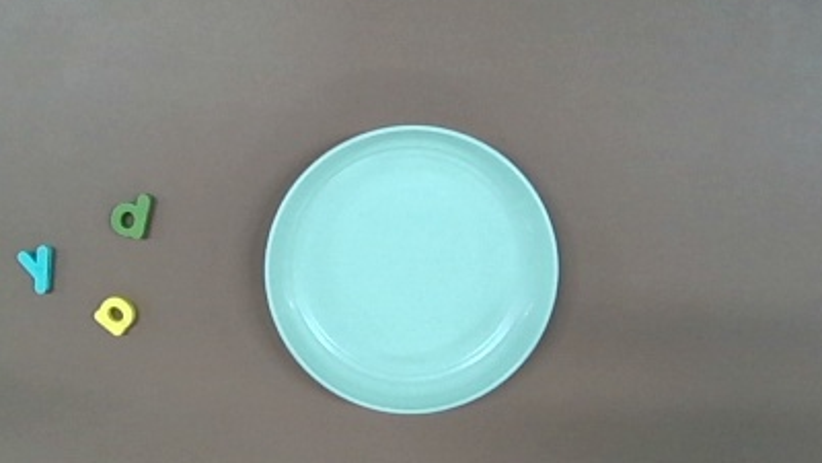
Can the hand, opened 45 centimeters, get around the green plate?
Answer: yes
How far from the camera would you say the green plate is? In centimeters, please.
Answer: 56.1 centimeters
